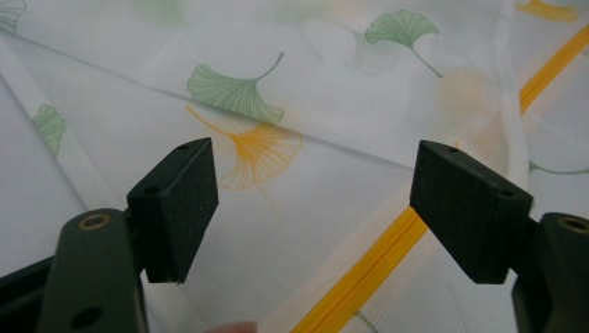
- measured depth of the spot at pixel <14, 50>: 16 centimetres.
- 3D dist the white cloth cover at <334, 139> to the spot at pixel <93, 13>: 16 centimetres.
- depth of the white cloth cover at <334, 139>: 15 centimetres.
- the spot at pixel <161, 156> depth (from camera): 14 centimetres.
- lens-to-spot at pixel <556, 315> distance: 5 centimetres.
- which farther the spot at pixel <102, 212> vs the spot at pixel <395, 106>: The spot at pixel <395, 106>.
